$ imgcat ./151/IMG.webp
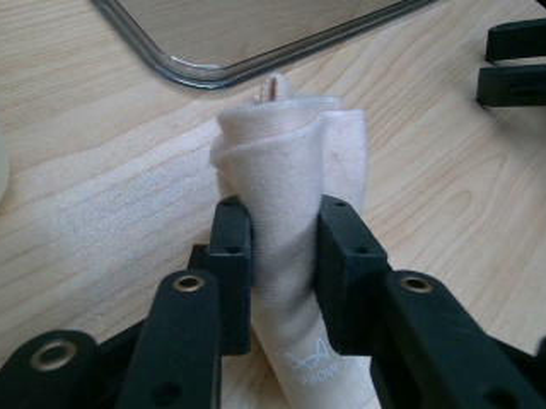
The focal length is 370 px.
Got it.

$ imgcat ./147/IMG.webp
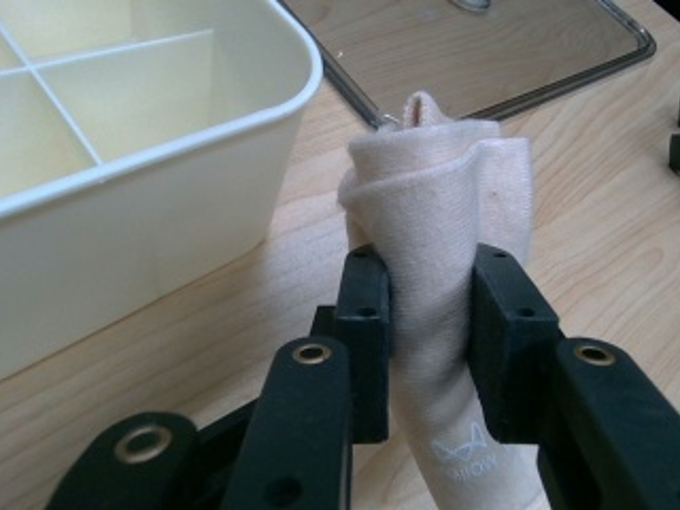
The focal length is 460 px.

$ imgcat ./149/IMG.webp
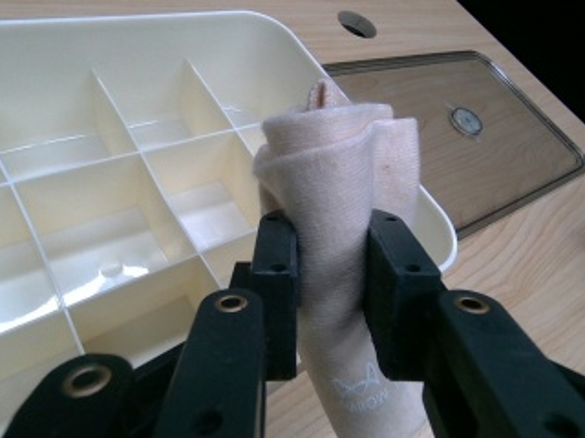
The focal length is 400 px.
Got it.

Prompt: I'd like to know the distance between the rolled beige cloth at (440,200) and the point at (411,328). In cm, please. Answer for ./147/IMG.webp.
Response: 2.6cm

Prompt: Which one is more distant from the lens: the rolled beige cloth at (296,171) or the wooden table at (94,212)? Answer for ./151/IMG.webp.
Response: the wooden table

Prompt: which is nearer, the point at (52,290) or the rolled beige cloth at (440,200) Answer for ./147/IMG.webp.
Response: the rolled beige cloth at (440,200)

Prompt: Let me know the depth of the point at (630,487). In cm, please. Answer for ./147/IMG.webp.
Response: 4.4cm

